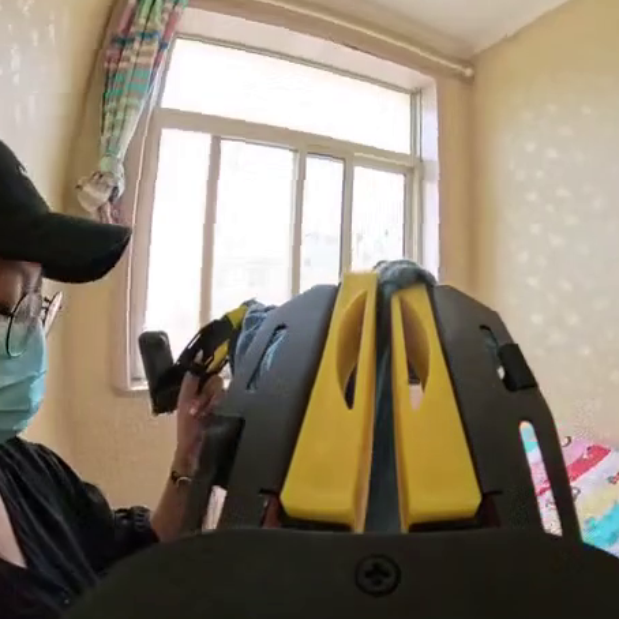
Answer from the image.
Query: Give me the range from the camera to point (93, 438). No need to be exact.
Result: 1.8 meters
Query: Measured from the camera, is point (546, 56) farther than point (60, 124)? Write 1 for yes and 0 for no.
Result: 1
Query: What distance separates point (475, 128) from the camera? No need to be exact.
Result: 2.3 meters
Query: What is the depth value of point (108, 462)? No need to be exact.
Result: 1.9 meters
